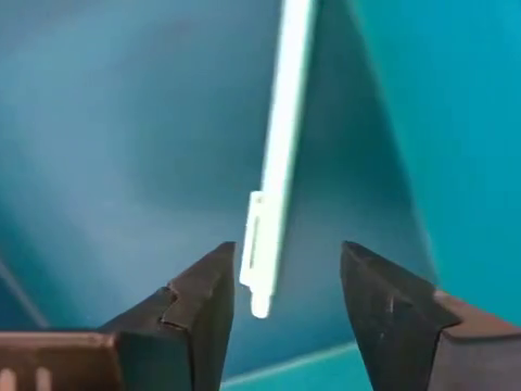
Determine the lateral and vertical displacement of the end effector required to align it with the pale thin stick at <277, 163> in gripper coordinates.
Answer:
Move 0.005 meters to the left and 0.024 meters up.
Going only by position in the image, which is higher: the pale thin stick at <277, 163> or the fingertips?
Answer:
The pale thin stick at <277, 163> is higher in the image.
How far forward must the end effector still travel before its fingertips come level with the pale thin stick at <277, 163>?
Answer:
Estimated 0.026 meters.
